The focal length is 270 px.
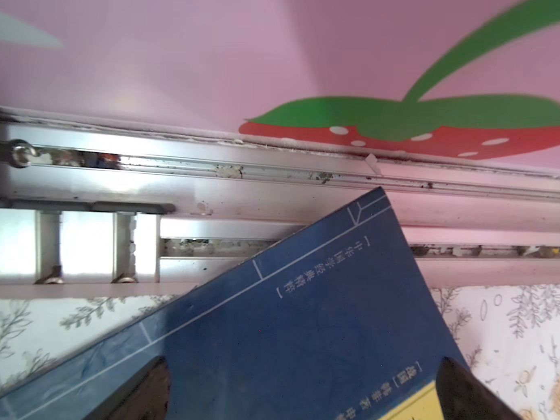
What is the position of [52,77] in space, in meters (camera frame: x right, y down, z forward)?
(-0.086, -0.047, 0.114)

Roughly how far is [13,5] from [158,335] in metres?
0.103

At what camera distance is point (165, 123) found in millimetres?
154

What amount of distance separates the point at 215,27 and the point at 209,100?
0.163 ft

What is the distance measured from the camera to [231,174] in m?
0.177

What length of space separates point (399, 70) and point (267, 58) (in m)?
0.041

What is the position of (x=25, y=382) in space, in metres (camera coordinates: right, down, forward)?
(-0.098, 0.063, 0.113)

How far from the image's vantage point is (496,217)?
7.87 inches

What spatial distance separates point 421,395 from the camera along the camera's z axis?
0.119m

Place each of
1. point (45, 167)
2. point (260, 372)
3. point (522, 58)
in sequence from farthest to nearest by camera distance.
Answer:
1. point (45, 167)
2. point (260, 372)
3. point (522, 58)

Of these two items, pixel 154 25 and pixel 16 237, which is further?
pixel 16 237

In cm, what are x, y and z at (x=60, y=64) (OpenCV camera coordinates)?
(-7.4, -4.6, 10.1)

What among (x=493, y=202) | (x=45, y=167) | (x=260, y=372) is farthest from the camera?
(x=493, y=202)

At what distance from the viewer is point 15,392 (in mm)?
106

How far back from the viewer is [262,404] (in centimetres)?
11.4

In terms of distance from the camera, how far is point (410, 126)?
128 mm

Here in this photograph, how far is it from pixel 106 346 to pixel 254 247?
74mm

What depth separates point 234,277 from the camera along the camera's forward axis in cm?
11.7

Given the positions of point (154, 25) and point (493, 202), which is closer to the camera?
point (154, 25)

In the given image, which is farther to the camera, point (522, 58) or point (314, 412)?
point (314, 412)

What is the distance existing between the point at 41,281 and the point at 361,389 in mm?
150

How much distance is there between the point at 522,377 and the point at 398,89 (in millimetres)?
188

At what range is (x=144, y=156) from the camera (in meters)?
0.165
